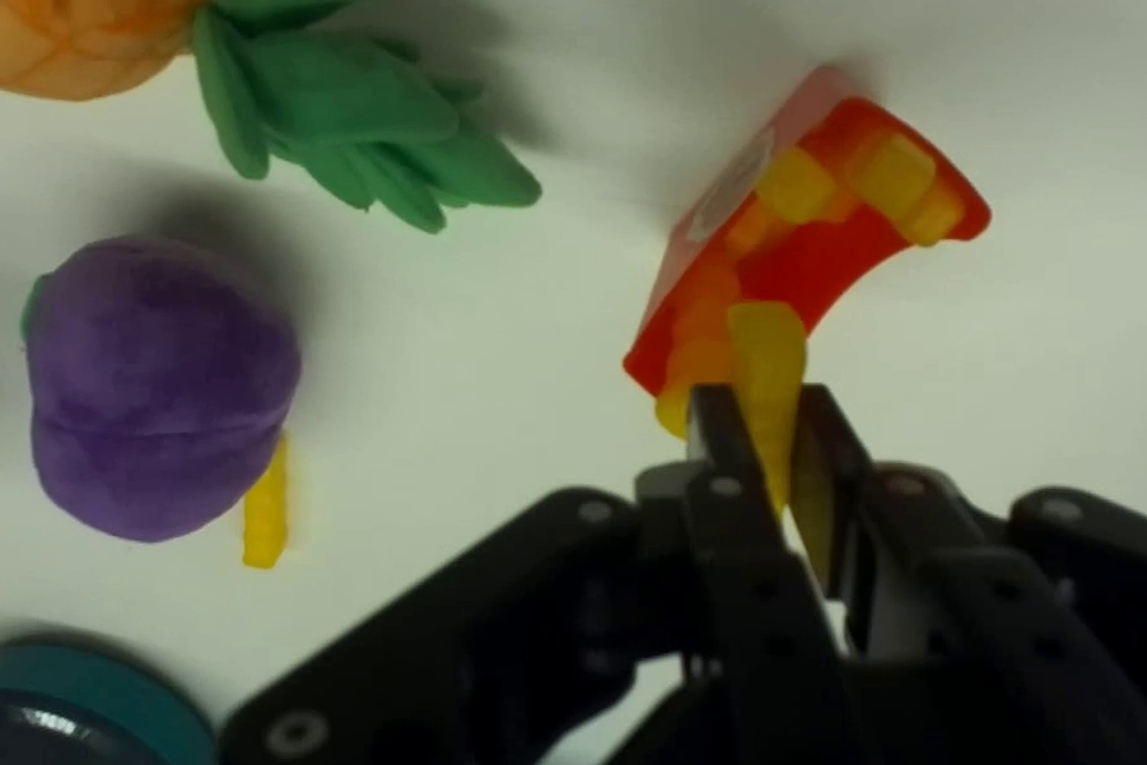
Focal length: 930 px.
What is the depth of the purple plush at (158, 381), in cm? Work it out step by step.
Actual size: about 8.0 cm
Opposite edges: (145, 542), (171, 242)
Size in the image = sqrt((171 - 145)^2 + (542 - 242)^2) = 301 px
Distance = focal length * actual size / size in the image = 930 * 8.0 / 301 = 24.7 cm
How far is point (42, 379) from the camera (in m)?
0.23
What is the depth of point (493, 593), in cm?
10.4
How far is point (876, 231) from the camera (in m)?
0.19
